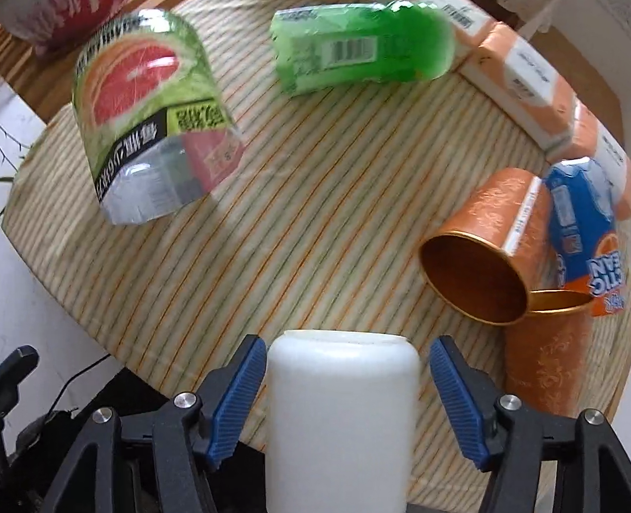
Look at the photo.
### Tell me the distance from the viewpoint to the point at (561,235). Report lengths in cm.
17.9

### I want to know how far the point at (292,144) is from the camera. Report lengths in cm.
18.8

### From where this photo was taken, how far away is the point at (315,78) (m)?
0.161

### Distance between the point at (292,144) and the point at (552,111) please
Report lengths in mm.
221

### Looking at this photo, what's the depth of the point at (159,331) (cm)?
16.1

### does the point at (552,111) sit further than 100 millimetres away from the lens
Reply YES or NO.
YES

